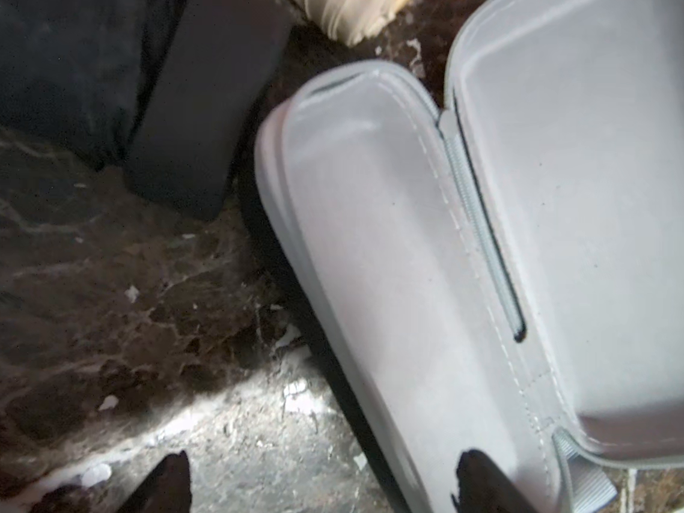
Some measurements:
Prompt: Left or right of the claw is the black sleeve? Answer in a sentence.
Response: Relative to my fingers, the black sleeve is on my left.

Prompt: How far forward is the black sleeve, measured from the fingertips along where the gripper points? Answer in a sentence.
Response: In the pointing direction, the distance still to close between the jaws and the black sleeve is 0.9 inches.

